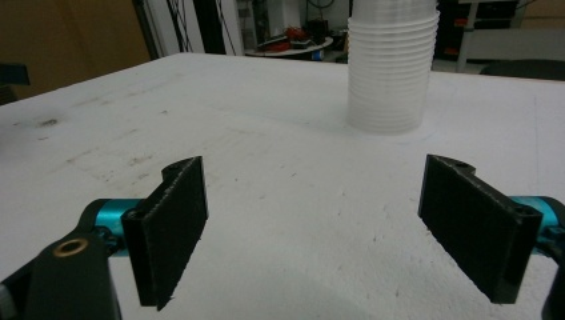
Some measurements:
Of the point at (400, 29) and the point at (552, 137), the point at (552, 137) is lower.
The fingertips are 0.062 metres off the tabletop.
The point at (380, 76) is 0.052 metres above the tabletop.
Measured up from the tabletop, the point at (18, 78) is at 0.061 metres.
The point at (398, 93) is 0.037 metres above the tabletop.
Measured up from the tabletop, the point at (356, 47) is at 0.072 metres.
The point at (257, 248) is 0.000 metres above the tabletop.
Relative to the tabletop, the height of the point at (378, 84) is 0.044 metres.
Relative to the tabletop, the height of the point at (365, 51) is 0.069 metres.
